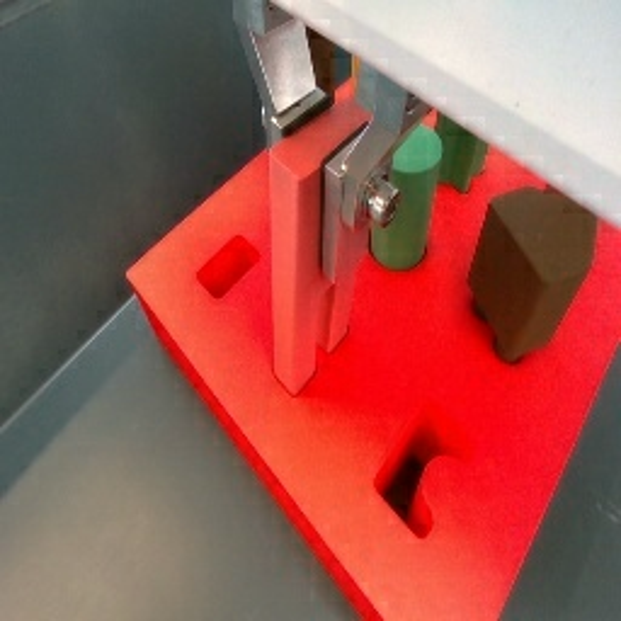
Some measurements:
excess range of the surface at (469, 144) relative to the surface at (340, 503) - 2.7 in
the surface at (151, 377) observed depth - 10.1 in
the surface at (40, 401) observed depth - 10.0 in
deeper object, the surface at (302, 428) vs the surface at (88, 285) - the surface at (88, 285)
